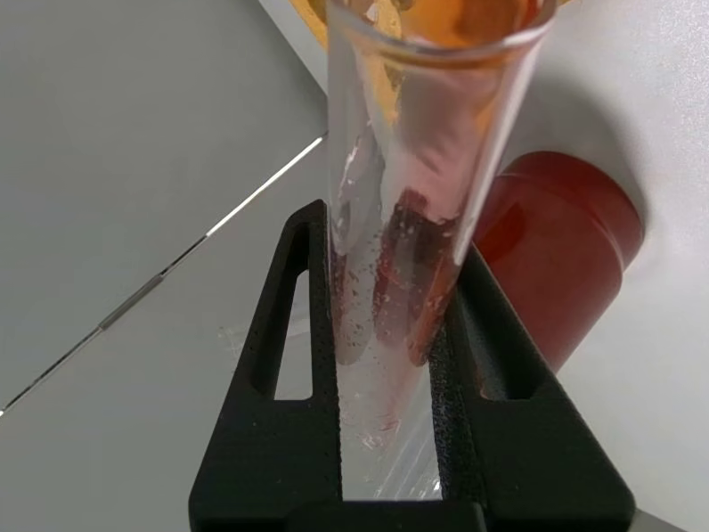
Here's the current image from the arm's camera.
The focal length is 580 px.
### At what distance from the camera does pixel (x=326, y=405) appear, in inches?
3.2 inches.

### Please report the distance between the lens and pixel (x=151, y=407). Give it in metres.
0.337 metres.

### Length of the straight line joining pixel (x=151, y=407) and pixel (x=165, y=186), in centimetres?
13.1 centimetres.

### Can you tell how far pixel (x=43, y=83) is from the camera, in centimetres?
30.0 centimetres.

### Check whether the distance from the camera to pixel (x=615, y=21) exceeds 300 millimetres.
No.

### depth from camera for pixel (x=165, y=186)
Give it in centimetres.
33.3 centimetres.

